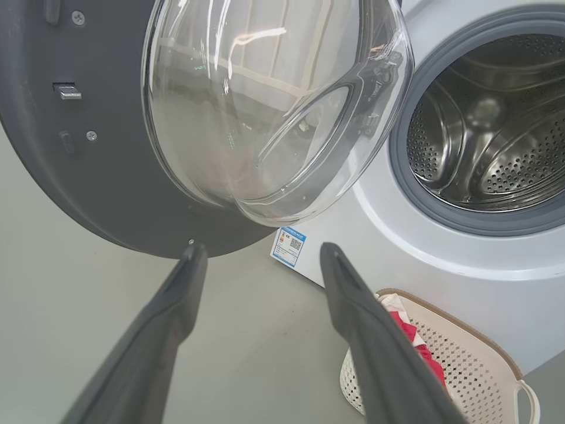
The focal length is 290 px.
Q1. Point (x=172, y=29) vs point (x=249, y=299): is the first one nearer the camera? Return a boolean.
A1. true

Q2. Looking at this photo, what's the depth of point (x=356, y=209)?
A2. approx. 60.4 cm

Q3. Which is at a greater distance from the camera, point (x=74, y=241) or point (x=445, y=251)?
A3. point (x=74, y=241)

Q4. Quick sanity check: point (x=379, y=270) more than 27 cm out from the camera? Return a boolean.
A4. true

Q5. Estimate how far from the lens point (x=504, y=394) is.
A5. approx. 51.8 cm

